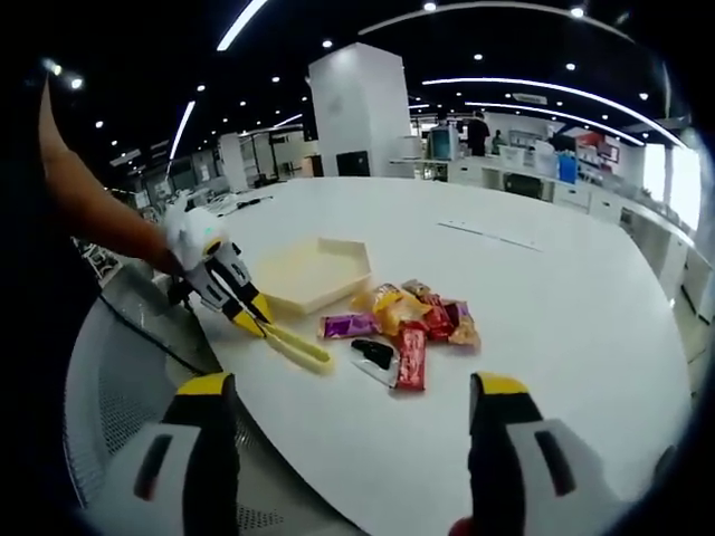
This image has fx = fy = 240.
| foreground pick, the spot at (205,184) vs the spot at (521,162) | The spot at (521,162). |
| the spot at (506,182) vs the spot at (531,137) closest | The spot at (506,182). |
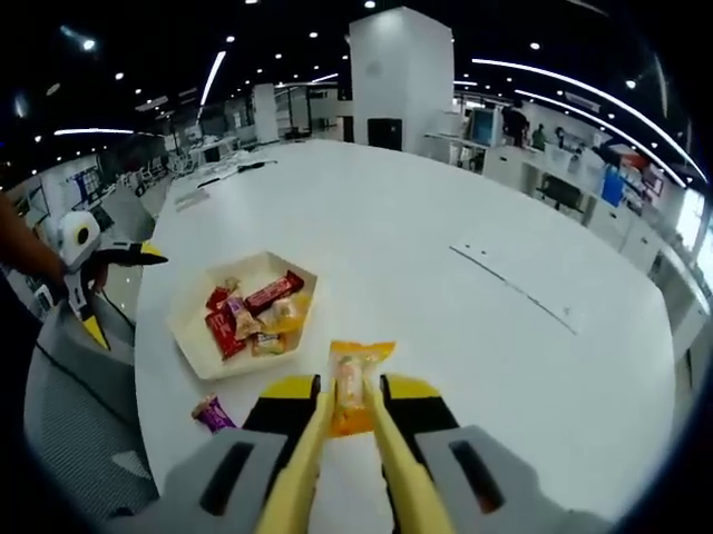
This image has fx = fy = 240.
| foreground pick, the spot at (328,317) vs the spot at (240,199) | The spot at (328,317). |
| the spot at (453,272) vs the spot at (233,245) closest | The spot at (453,272). |
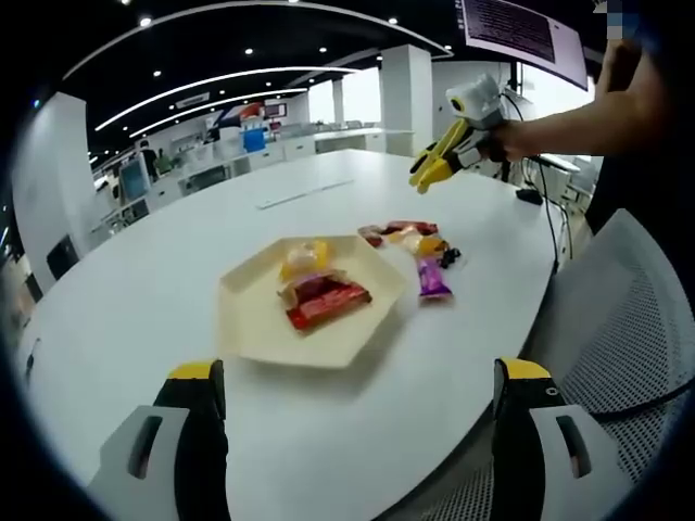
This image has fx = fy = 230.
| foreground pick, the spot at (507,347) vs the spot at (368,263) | The spot at (507,347). |
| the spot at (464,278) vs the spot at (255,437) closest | The spot at (255,437). |
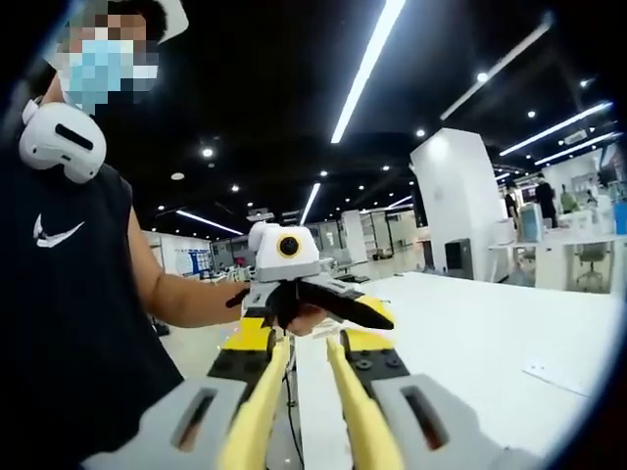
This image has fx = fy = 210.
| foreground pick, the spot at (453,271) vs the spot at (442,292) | The spot at (442,292). |
